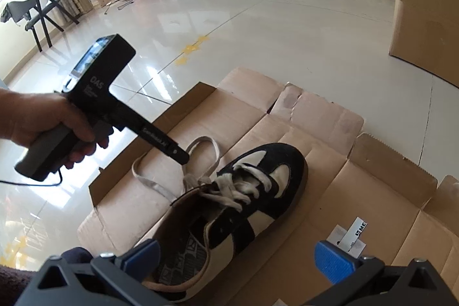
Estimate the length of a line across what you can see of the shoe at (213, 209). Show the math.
Real span ≈ 8.0 cm
Opposite edges: (195, 188), (246, 246)
Span in pixels = √((246 − 195)² + (246 − 188)²) = 77 px
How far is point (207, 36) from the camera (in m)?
0.60
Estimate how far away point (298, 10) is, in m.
0.60
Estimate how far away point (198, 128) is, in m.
0.41
